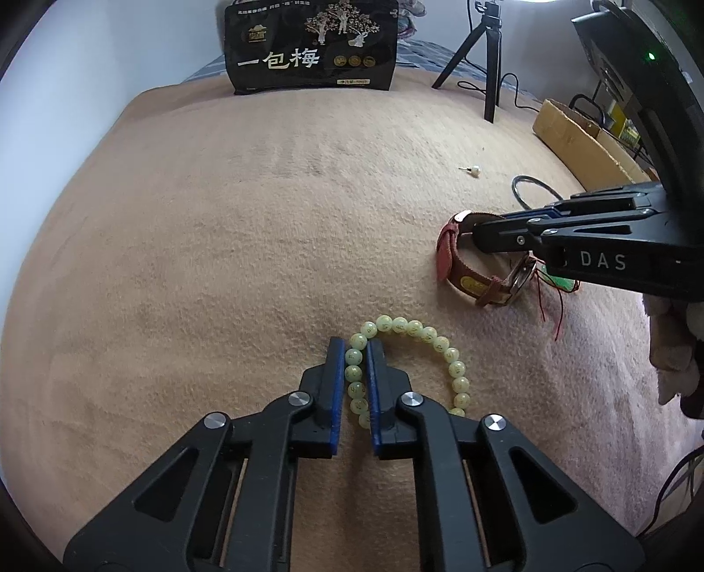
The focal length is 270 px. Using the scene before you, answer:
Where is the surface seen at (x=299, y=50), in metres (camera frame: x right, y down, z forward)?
(-0.072, -0.305, 0.265)

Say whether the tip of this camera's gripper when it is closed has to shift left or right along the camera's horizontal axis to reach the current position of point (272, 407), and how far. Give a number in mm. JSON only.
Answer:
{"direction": "left", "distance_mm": 24}

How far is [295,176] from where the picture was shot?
185 millimetres

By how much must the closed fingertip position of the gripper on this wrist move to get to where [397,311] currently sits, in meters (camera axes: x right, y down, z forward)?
(0.022, -0.018, 0.001)

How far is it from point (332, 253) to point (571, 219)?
12.5cm

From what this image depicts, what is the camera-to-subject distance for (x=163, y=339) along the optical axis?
113 mm

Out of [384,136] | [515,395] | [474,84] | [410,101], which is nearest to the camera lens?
[515,395]

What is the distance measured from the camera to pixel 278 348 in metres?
0.118

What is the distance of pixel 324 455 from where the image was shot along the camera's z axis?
2.54 inches

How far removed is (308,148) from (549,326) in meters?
0.222

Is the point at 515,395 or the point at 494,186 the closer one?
the point at 515,395

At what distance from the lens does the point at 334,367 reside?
0.313 feet

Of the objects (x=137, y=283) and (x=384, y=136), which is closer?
(x=137, y=283)

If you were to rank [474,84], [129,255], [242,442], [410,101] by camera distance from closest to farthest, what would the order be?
[242,442] → [129,255] → [410,101] → [474,84]

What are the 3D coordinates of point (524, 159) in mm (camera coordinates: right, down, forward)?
(195, -133, 241)

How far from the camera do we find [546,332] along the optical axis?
127mm

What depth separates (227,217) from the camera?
0.523ft

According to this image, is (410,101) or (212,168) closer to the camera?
(212,168)

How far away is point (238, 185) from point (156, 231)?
6.8 cm

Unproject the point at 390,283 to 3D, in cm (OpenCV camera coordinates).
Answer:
(1.9, 0.3, 14.0)

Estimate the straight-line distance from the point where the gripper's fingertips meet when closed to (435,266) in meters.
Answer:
0.065

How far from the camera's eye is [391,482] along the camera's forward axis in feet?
0.291

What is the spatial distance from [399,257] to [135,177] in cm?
25.2

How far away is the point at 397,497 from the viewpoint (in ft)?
0.277

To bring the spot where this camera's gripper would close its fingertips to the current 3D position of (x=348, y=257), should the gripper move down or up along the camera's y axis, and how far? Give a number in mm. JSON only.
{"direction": "up", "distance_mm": 46}

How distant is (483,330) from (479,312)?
0.011 metres

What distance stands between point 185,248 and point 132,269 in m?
0.042
